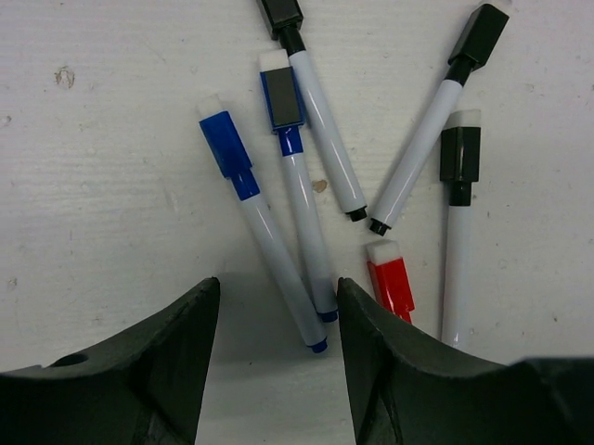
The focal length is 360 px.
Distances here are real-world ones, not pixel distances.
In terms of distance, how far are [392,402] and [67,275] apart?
0.438 feet

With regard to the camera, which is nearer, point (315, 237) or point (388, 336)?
point (388, 336)

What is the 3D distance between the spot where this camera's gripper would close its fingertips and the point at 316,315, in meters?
0.020

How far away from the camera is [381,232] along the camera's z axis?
151mm

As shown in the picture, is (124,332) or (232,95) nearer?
(124,332)

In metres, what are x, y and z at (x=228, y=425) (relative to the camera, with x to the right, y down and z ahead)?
(-0.032, 0.087, 0.156)

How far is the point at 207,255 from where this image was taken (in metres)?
0.149

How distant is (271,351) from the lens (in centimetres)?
15.6

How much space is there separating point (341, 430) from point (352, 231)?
0.091 m

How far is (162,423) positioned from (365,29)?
0.157m

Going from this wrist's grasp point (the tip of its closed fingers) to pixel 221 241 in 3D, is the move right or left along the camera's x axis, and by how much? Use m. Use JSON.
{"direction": "left", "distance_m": 0.025}

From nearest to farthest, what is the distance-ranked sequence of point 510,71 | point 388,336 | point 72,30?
point 388,336
point 72,30
point 510,71

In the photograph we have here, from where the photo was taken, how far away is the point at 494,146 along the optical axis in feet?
0.535

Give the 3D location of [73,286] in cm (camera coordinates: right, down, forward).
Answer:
(-9.2, 2.5, 14.3)

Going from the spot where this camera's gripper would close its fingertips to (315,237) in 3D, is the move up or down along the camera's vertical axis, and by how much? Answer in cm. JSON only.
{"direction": "up", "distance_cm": 1.9}

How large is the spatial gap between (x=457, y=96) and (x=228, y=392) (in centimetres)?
15.9

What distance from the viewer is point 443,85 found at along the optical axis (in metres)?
0.150

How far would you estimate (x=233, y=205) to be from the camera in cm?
14.9

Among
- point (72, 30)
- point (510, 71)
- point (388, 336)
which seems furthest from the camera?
point (510, 71)

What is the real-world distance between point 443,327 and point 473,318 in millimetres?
18

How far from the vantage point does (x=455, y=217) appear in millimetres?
156

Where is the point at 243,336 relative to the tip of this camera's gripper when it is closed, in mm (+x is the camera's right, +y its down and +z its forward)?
(-17, 23, 6)

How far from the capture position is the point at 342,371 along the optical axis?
6.36 inches

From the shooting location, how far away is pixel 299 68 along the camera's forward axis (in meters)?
0.142

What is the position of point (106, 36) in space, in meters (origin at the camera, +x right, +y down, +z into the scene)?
(-0.076, -0.073, 0.138)

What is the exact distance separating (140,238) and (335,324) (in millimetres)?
90

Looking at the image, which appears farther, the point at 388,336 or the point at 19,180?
the point at 19,180
